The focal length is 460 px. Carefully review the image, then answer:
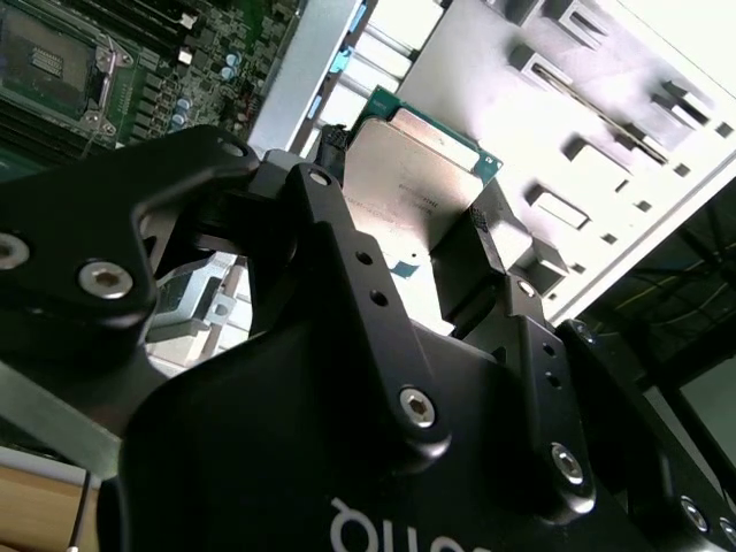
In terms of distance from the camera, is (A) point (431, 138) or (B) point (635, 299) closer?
(A) point (431, 138)

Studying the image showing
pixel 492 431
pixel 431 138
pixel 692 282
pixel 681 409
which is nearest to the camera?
pixel 492 431

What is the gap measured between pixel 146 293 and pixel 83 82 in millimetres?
334

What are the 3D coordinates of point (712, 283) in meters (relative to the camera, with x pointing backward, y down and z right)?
(-1.476, 0.029, 1.137)

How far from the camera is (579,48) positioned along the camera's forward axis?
0.320 metres

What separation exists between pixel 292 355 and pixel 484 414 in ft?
0.124

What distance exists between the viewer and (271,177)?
116 millimetres

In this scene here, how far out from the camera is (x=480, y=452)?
3.04 inches

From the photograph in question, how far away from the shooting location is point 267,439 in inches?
2.43

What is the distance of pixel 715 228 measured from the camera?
3.443ft

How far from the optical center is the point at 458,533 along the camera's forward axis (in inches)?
2.51

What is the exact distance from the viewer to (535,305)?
0.123 metres

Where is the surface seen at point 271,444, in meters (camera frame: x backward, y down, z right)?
(-0.062, 0.023, -0.013)

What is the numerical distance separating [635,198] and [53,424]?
44.7 cm

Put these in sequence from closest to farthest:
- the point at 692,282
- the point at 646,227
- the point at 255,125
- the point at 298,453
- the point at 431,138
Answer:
the point at 298,453
the point at 431,138
the point at 255,125
the point at 646,227
the point at 692,282

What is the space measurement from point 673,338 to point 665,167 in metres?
1.533

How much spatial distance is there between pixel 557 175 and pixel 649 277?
4.294 ft

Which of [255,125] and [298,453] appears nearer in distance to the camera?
[298,453]

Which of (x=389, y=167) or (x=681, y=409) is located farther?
(x=681, y=409)

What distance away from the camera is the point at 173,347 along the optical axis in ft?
0.893

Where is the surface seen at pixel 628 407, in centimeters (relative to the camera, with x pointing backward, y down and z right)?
(-10.7, 3.2, 6.2)

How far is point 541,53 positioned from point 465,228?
0.795 feet

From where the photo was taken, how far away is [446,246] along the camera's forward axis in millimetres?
154
